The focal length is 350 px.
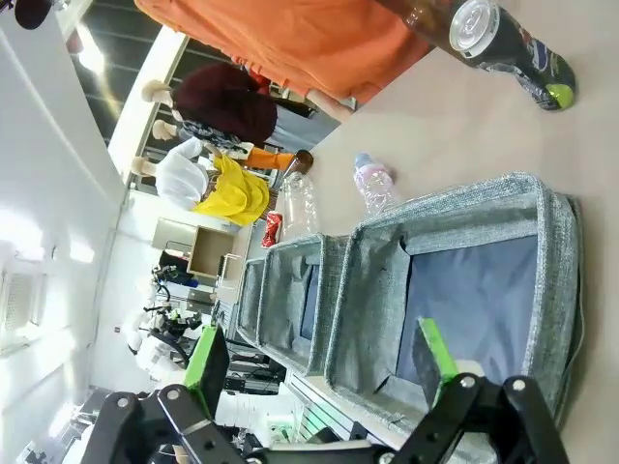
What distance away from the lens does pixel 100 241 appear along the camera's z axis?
183.16 inches

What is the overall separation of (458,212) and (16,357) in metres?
3.506

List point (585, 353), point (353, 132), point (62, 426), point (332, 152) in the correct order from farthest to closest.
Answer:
point (62, 426)
point (332, 152)
point (353, 132)
point (585, 353)

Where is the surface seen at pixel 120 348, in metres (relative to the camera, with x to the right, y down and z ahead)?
(-3.054, 1.772, 4.873)

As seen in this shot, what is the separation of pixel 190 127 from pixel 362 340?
6.706 ft

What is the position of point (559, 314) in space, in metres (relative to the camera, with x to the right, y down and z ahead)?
(0.168, 0.052, 0.191)

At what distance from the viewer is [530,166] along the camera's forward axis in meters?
0.297

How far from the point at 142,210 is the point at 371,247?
5.837m

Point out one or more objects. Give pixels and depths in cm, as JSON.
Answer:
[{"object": "dark can", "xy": [508, 43], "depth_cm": 21.4}, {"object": "basket", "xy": [464, 203], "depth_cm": 29.1}]

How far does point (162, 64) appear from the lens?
5.596 metres

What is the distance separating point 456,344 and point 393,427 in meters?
0.112

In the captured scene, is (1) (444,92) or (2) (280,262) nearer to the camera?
(1) (444,92)

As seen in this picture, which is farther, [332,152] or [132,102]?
[132,102]

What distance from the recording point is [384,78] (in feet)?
2.117

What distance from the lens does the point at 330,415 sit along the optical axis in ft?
2.659

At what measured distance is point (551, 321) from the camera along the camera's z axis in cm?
19.0

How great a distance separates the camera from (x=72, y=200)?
3236 millimetres

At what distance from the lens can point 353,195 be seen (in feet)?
2.207
